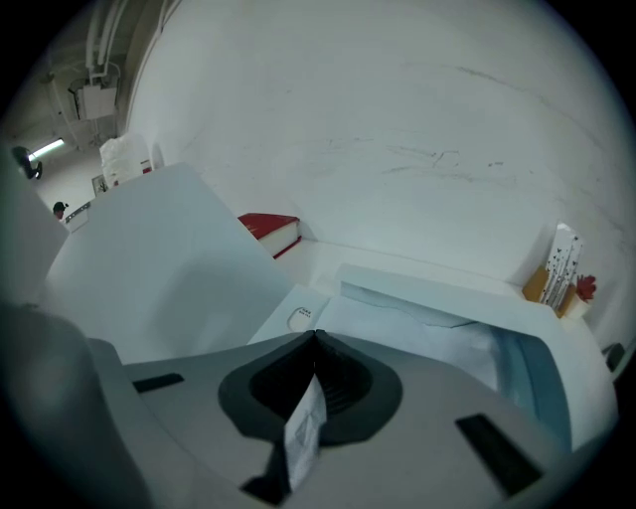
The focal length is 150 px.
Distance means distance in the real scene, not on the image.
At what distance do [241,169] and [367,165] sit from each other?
28.2 cm

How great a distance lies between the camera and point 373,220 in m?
0.235

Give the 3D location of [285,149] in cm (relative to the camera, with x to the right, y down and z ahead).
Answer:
(-5.5, -19.6, 24.0)

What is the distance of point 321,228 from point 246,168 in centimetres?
22.3

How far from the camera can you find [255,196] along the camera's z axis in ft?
1.064

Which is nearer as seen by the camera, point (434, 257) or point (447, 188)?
point (447, 188)

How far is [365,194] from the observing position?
0.221m

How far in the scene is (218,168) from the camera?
337mm

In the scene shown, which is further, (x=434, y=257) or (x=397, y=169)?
(x=434, y=257)

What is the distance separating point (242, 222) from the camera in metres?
0.304

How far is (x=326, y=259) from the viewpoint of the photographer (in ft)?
0.846

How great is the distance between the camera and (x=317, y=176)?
241mm

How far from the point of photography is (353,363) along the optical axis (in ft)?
0.206

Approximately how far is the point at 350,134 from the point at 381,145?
49 mm

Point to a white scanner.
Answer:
[556, 339]

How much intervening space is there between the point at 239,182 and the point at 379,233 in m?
0.338

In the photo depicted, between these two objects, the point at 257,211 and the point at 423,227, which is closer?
the point at 423,227

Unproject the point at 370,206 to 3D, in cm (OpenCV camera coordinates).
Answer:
(8.8, -8.0, 22.6)
